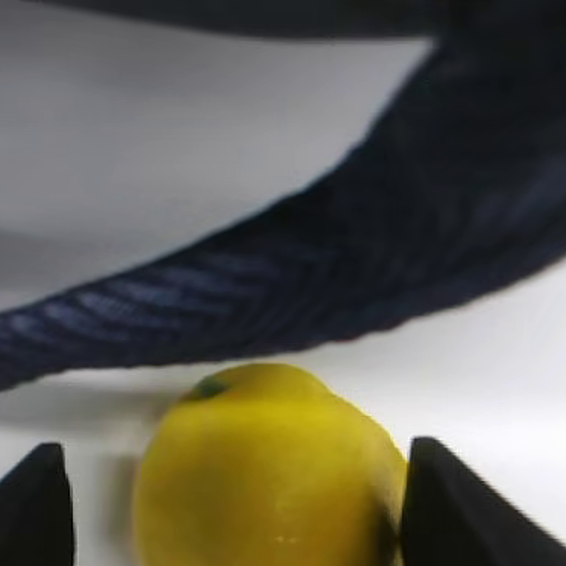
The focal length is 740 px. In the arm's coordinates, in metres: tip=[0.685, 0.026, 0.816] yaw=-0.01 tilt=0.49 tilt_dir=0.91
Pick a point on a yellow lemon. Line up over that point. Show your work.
Yellow lemon: pixel (269, 533)
Where the gripper would land: (234, 493)
Offset right in the image ≈ 0.003 m
Offset up in the image ≈ -0.004 m
Image right, in the arm's axes = (cos(yaw), sin(yaw)) = (cos(-0.01), sin(-0.01)) = (1.000, -0.010)
Image up, in the arm's axes = (-sin(yaw), cos(yaw)) = (0.010, 1.000)
Move = offset right × image right + offset up × image up = 0.003 × (1.000, -0.010) + (-0.004) × (0.010, 1.000) = (0.003, -0.004) m
Target = tip + move = (0.685, 0.026) + (0.003, -0.004) = (0.688, 0.022) m
Length of the move = √(0.003² + (-0.004)²) = 0.005 m
Lined up to begin with (within 0.02 m)? 0.005 < 0.02, so yes
